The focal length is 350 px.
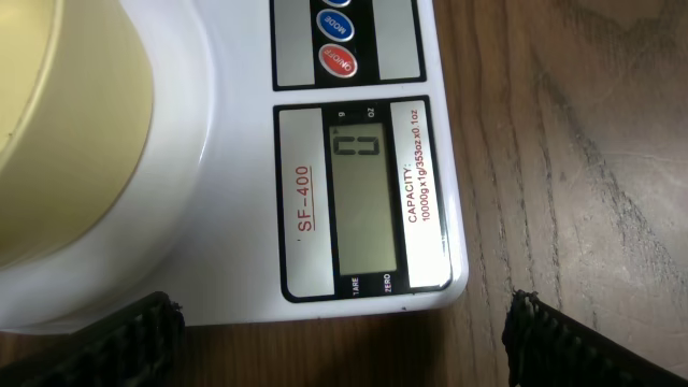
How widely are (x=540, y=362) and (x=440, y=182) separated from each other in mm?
60

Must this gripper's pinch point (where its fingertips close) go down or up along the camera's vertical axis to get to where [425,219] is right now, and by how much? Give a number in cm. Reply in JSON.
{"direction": "up", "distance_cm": 2.5}

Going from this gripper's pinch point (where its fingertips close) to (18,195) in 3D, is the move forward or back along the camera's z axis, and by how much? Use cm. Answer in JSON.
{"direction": "back", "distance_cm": 2.4}

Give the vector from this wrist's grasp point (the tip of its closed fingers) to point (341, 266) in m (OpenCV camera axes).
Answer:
(-0.001, -0.010, 0.021)

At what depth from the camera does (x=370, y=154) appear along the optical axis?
124 millimetres

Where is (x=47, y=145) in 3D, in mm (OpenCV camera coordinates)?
(-63, -10, 73)

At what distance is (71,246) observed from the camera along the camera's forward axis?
0.107 m

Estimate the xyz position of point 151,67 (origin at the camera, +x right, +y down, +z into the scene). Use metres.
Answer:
(-0.065, -0.042, 0.115)

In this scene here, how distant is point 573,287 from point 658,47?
0.100 m

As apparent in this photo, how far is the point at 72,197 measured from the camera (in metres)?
0.088

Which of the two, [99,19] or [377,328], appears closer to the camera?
[99,19]

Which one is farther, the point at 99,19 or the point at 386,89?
the point at 386,89

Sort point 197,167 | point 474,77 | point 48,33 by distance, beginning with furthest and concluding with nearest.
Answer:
1. point 474,77
2. point 197,167
3. point 48,33

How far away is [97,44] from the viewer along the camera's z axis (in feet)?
0.273

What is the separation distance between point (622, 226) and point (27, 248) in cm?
18.7

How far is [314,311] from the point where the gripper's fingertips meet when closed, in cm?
2.1

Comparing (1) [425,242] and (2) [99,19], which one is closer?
(2) [99,19]

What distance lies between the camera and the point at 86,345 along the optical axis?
0.066 metres

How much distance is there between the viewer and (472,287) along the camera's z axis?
12.8 cm

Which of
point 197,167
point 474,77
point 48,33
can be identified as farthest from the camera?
point 474,77

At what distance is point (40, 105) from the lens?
0.068 meters

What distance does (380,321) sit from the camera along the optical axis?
0.425 ft

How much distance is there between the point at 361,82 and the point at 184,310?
0.332ft

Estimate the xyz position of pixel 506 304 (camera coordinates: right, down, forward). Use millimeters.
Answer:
(58, 40, 126)

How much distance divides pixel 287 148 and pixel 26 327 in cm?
10.5

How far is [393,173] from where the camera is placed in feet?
0.401

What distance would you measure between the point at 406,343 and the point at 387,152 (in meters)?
0.070
